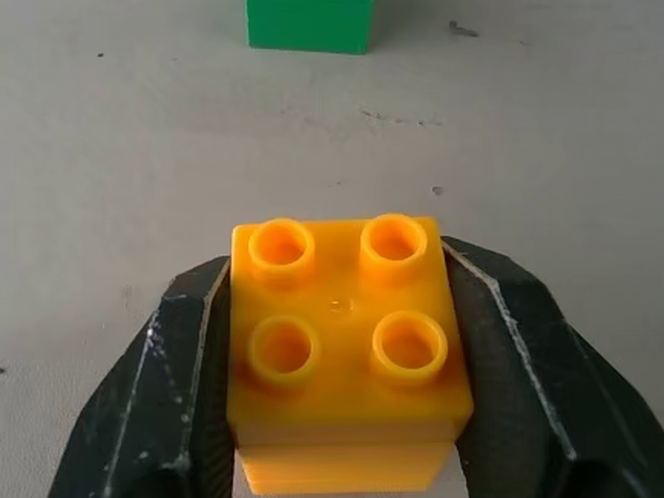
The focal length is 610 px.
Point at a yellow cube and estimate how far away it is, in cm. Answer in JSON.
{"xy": [344, 351], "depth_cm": 8.4}
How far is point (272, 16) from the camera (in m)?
0.149
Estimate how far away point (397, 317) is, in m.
0.081
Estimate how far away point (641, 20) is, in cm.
16.0
